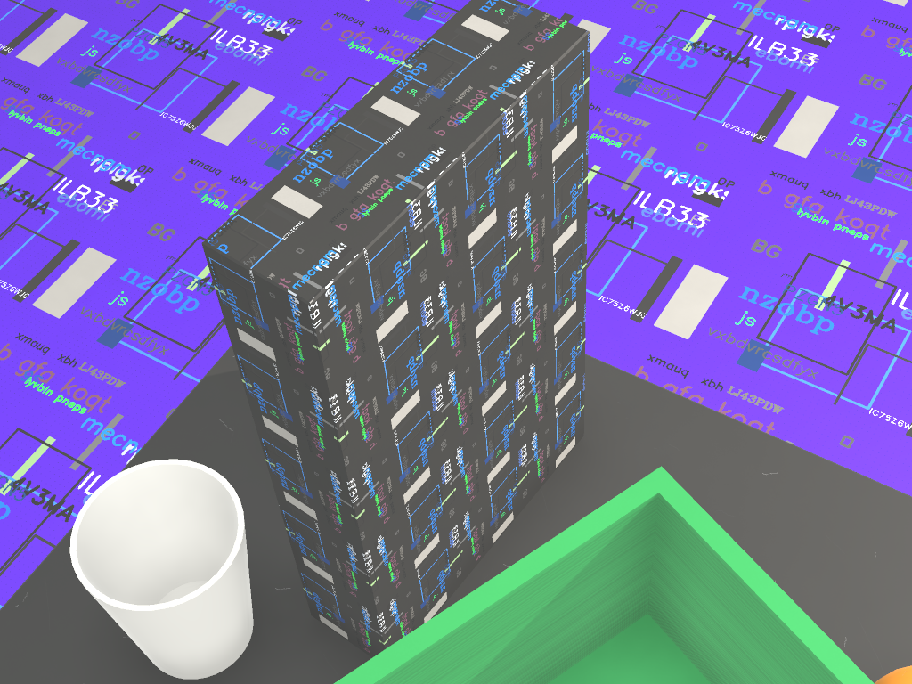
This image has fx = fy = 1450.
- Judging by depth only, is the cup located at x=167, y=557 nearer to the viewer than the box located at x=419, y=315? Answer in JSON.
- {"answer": false}
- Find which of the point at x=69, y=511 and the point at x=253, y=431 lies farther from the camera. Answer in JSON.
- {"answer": "point at x=69, y=511"}
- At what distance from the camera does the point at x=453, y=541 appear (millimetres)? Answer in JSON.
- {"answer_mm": 736}
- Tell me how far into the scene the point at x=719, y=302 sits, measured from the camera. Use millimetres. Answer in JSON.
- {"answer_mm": 2022}
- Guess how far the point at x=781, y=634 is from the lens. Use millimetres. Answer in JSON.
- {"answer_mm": 627}
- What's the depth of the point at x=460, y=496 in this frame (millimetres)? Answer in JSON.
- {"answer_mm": 715}
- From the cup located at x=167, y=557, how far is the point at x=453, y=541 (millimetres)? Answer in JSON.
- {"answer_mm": 153}
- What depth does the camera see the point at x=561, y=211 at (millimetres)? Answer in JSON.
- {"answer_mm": 658}
